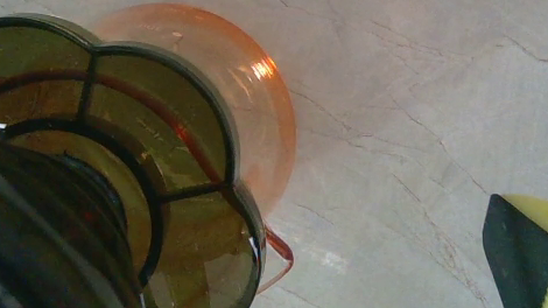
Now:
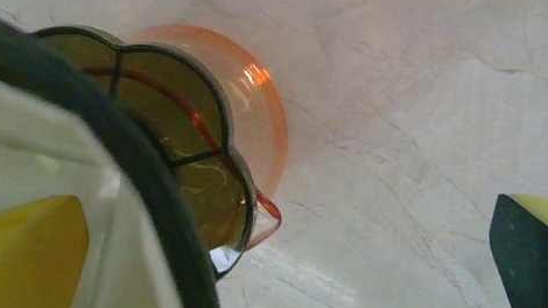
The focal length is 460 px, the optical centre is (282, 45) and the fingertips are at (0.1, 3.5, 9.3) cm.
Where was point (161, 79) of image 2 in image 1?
[145, 88]
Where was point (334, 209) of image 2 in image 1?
[345, 214]
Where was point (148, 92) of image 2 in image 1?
[127, 103]
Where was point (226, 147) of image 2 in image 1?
[231, 181]
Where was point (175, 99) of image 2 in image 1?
[161, 112]
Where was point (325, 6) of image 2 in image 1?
out of view
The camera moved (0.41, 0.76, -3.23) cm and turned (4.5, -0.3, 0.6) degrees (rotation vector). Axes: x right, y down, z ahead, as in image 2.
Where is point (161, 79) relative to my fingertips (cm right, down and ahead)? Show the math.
In image 1: (145, 88)
Lens distortion: small
Corrected for the turn = (145, 88) rotated by (-4.5, 0.3, -0.6) degrees = (147, 126)
Shift in y = 126 − 79 = 47 px
Pixels from centre = 126 − 45 = 81 px
Depth = (focal length × move down − pixels from centre × move ahead) / shift = (460 × 0.76 − 81 × (-3.23)) / 47 = (349.6 − (-261.63)) / 47 = 611.23 / 47 = 13.0 cm
Right of the camera = (x − centre x) × depth / focal length = (161 − 282) × 13.0 / 460 = -3.4 cm
Down from the camera = (y − centre y) × depth / focal length = (79 − 45) × 13.0 / 460 = 1.0 cm
Offset = (right, down, depth) − fingertips = (-3.4, 1.0, 13.0) − (0.1, 3.5, 9.3) = (-3.5, -2.5, 3.7) cm
Is that point where the fingertips would close? no
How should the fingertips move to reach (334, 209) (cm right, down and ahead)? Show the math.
In image 1: (345, 214)
Lens distortion: small
Corrected for the turn = (345, 214) rotated by (-4.5, 0.3, -0.6) degrees = (352, 256)
Shift in y = 256 − 209 = 47 px
Pixels from centre = 256 − 45 = 211 px
Depth = (focal length × move down − pixels from centre × move ahead) / shift = (460 × 0.76 − 211 × (-3.23)) / 47 = (349.6 − (-681.53)) / 47 = 1031.13 / 47 = 21.9 cm
Right of the camera = (x − centre x) × depth / focal length = (334 − 282) × 21.9 / 460 = 2.5 cm
Down from the camera = (y − centre y) × depth / focal length = (209 − 45) × 21.9 / 460 = 7.8 cm
Offset = (right, down, depth) − fingertips = (2.5, 7.8, 21.9) − (0.1, 3.5, 9.3) = (2.4, 4.3, 12.6) cm
Is that point where the fingertips would close? no
